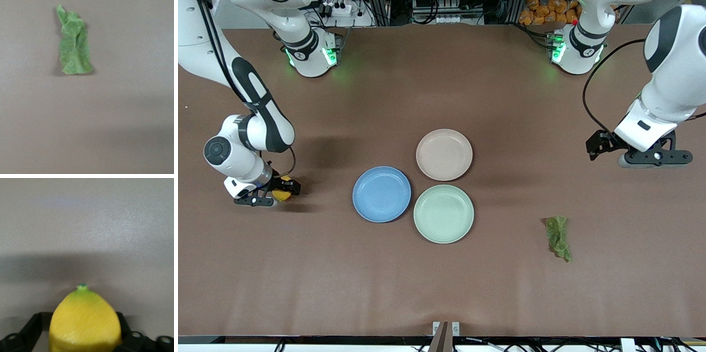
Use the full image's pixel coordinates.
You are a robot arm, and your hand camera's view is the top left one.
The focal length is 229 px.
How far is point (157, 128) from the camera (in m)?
0.49
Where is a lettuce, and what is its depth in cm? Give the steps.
Position in the image: (74, 43)
Opposite edges: (60, 40), (86, 37)
Apparent size = sqrt((86 - 60)^2 + (40 - 37)^2) = 26 px
True size ≈ 5.5 cm
Distance = focal length * true size / apparent size = 229 * 5.5 / 26 = 48.4 cm
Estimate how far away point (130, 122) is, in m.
0.50
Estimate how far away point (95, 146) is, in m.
0.50
